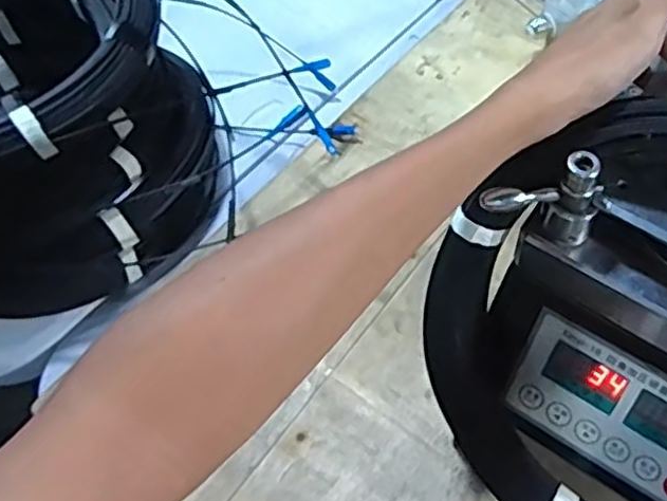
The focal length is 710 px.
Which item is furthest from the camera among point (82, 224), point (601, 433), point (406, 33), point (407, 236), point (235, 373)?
point (406, 33)

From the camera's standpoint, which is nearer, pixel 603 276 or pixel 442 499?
pixel 603 276

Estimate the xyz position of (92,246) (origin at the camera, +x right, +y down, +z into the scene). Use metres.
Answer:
(-0.211, -0.006, 0.690)

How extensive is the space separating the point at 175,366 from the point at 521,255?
9.77 inches

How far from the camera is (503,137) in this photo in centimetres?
37.3

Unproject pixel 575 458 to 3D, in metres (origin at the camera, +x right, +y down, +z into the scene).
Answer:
(0.172, 0.147, 0.501)

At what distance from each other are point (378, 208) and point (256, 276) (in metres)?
0.069

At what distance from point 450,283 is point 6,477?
266 millimetres

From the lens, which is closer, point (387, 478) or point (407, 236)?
point (407, 236)

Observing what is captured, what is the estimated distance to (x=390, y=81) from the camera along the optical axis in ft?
2.791

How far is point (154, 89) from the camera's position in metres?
0.687

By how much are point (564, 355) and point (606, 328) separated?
0.036 meters

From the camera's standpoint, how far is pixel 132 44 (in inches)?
24.05

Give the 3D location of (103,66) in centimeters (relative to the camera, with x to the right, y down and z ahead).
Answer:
(-17.8, -14.7, 58.9)

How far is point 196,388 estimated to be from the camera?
0.315 m

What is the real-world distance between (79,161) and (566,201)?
405 mm

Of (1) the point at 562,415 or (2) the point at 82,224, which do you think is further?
(2) the point at 82,224

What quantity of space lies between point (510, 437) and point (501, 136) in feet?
0.754

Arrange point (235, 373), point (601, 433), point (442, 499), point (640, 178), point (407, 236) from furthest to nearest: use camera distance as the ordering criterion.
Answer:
point (442, 499) → point (601, 433) → point (640, 178) → point (407, 236) → point (235, 373)

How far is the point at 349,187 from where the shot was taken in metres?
0.358

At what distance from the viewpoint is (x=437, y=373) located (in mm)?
482

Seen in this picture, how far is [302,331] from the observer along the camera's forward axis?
1.123ft

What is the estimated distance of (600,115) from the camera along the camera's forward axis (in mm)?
392
